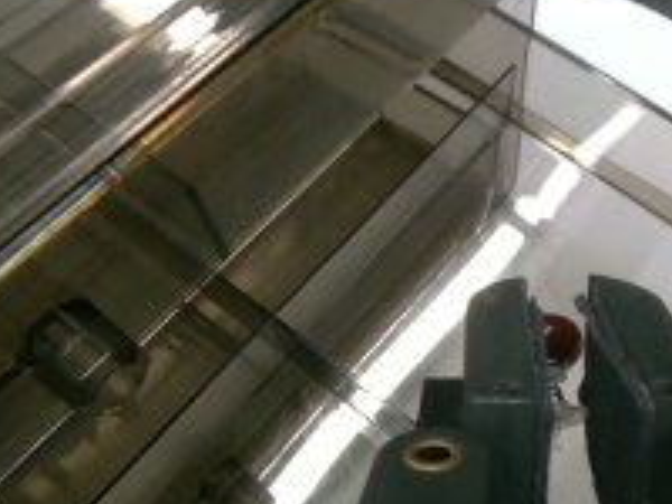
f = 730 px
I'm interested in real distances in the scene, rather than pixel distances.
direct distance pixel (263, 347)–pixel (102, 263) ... 5.0 cm
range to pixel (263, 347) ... 13.7 cm
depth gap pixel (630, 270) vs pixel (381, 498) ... 11.4 cm
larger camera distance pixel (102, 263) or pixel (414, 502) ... pixel (102, 263)
